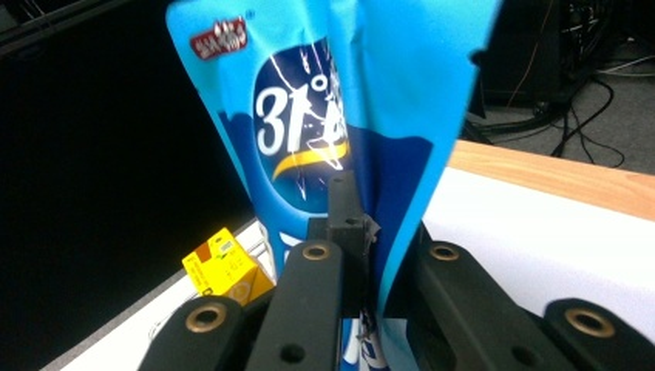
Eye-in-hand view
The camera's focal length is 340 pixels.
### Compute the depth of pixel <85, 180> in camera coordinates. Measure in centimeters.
Close to 90.5 centimeters.

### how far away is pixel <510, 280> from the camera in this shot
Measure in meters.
Around 0.265 meters.

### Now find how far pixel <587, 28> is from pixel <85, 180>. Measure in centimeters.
They're about 193.0 centimeters apart.

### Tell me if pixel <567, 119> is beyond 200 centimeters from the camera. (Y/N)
N.

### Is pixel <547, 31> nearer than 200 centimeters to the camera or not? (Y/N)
Y.

